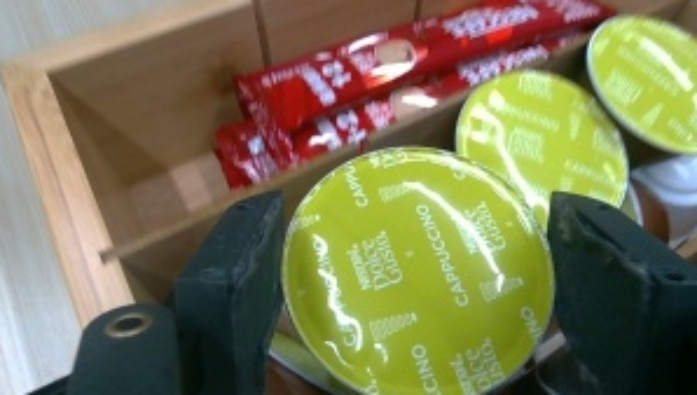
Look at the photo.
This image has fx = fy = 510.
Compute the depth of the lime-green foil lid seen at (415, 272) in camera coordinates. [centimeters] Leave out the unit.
8.1
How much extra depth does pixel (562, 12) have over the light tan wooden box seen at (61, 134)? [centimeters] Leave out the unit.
5.7
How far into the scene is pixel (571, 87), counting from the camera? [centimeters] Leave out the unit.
15.2
